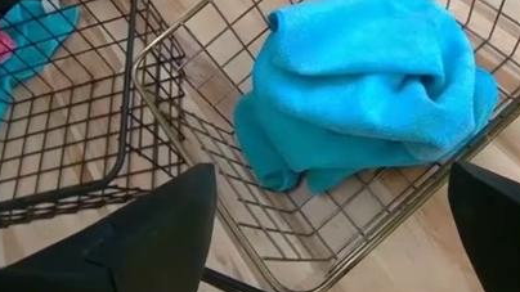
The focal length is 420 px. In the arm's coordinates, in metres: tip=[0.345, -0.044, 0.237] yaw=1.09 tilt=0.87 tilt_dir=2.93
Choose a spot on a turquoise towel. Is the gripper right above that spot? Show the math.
Turquoise towel: at (368, 84)
Spot straight below the gripper: (404, 272)
Gap right in the image ≈ -0.006 m
Gap up in the image ≈ 0.118 m
Image right, in the arm's axes = (cos(yaw), sin(yaw)) = (cos(1.09), sin(1.09)) = (0.462, 0.887)
Image up, in the arm's axes = (-sin(yaw), cos(yaw)) = (-0.887, 0.462)
Move = gap right × image right + gap up × image up = -0.006 × (0.462, 0.887) + 0.118 × (-0.887, 0.462) = (-0.107, 0.049) m
Target = tip + move = (0.345, -0.044) + (-0.107, 0.049) = (0.238, 0.005) m
Length of the move = √((-0.107)² + 0.049²) = 0.118 m
Lined up (within 0.02 m)? 0.118 ≥ 0.02, so no
